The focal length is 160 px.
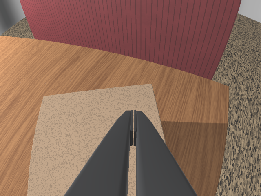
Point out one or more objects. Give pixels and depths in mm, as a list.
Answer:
- box (81, 133): 163 mm

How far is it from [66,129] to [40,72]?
299 millimetres

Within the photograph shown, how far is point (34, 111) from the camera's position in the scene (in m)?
0.304

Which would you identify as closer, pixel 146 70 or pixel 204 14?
pixel 146 70

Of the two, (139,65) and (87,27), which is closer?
(139,65)

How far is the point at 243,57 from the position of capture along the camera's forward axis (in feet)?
6.160

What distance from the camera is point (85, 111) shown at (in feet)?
0.593

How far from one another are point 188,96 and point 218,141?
0.110 m

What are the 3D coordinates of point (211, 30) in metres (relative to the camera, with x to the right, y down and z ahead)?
(0.282, -0.238, 0.460)

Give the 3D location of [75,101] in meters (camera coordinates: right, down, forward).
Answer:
(-0.070, 0.004, 0.191)

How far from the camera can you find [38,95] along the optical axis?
1.086ft

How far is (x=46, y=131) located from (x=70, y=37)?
76.7 cm

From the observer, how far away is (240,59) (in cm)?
183.3

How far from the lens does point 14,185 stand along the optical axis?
20.3 cm

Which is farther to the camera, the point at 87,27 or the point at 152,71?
the point at 87,27

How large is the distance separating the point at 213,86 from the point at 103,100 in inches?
10.41

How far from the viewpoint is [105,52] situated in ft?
1.354

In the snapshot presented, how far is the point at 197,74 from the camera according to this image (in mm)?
634
